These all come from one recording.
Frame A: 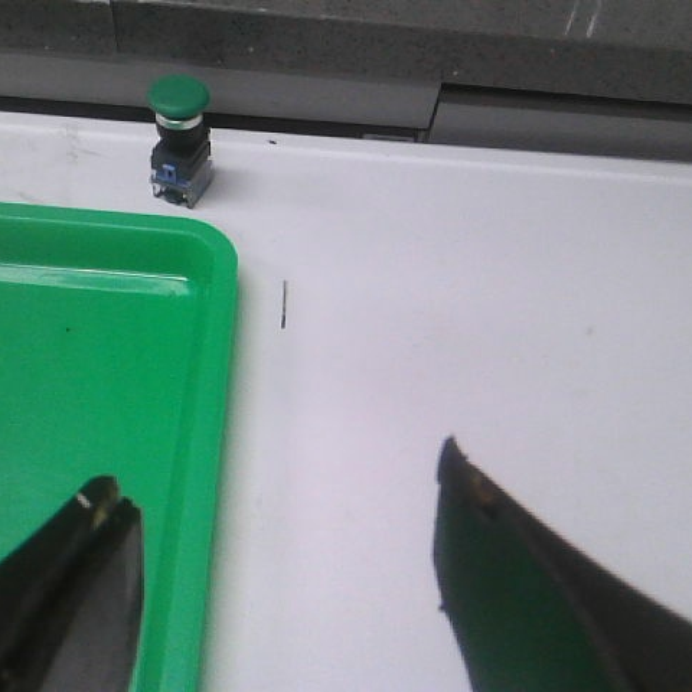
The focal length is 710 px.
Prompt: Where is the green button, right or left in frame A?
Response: left

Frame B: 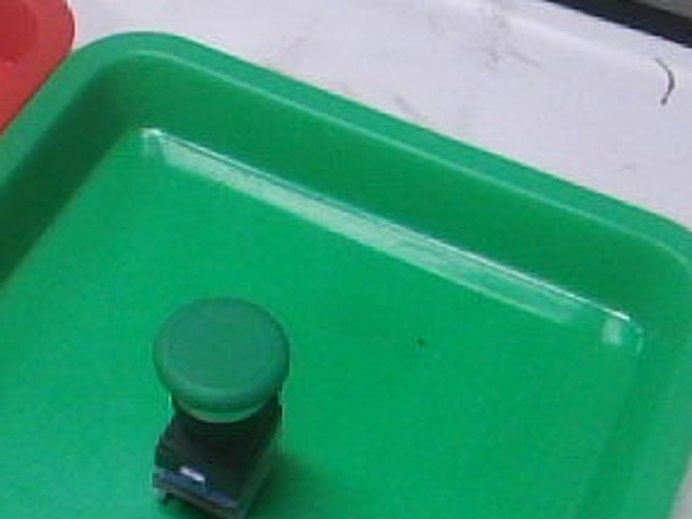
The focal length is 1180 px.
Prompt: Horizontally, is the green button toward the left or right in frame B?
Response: left

